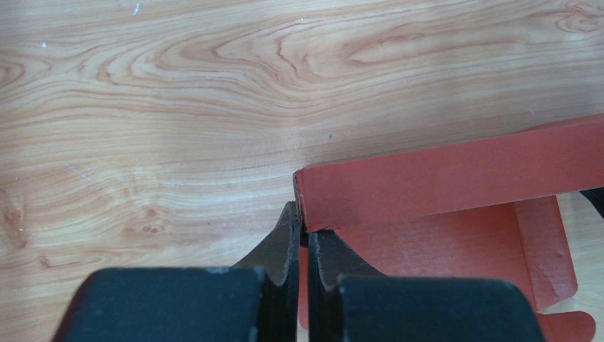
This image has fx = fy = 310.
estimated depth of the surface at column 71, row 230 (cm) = 20
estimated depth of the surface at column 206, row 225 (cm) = 19
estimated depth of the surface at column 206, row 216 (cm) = 19
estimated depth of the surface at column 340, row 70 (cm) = 19
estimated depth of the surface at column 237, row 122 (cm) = 19
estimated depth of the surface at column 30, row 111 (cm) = 20
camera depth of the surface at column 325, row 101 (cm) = 19
